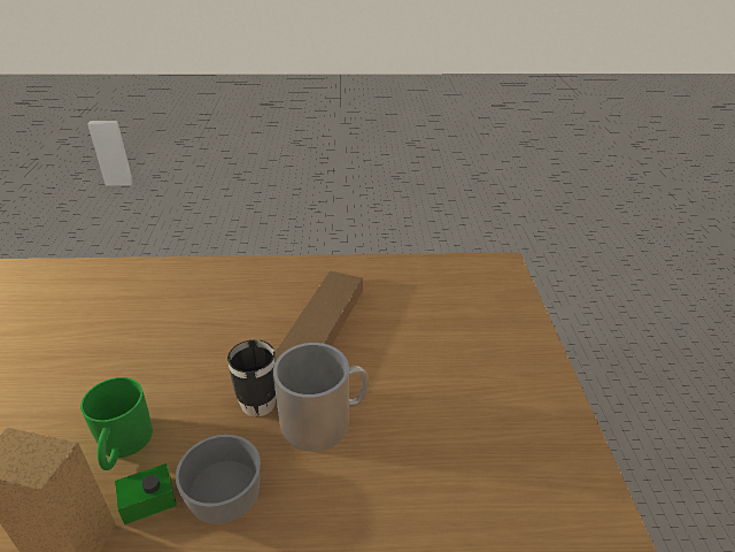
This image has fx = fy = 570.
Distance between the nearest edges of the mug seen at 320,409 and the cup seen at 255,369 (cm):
1.1 centimetres
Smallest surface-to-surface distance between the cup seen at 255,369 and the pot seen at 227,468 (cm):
6.3 centimetres
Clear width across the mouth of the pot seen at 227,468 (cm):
9.3 centimetres
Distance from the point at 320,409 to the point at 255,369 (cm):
15.6 centimetres
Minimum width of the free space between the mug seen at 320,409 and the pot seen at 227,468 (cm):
5.3 centimetres
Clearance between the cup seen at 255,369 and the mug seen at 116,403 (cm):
11.3 centimetres
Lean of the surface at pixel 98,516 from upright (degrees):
0 deg
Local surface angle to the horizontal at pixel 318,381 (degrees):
89 deg
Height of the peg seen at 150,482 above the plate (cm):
1.0 centimetres
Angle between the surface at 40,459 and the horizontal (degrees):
0 deg
